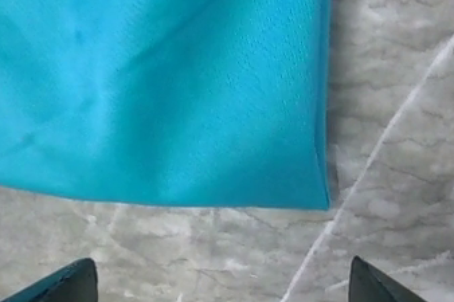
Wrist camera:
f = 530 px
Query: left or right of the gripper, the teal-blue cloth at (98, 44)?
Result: Left, as far as I can tell.
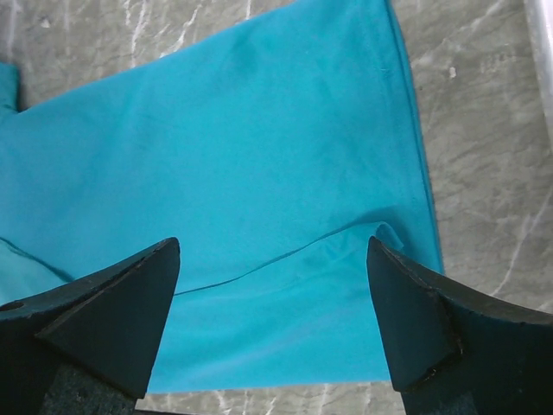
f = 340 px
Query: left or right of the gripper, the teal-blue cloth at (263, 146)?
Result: Left, as far as I can tell.
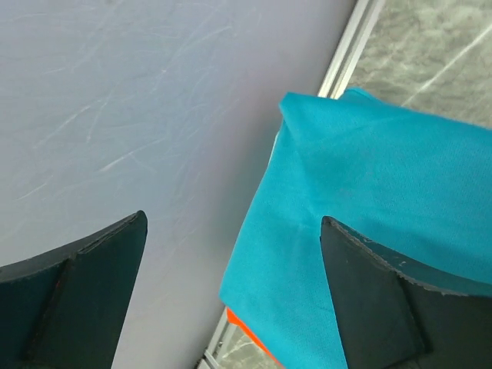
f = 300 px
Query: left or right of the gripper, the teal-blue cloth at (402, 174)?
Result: Right, as far as I can tell.
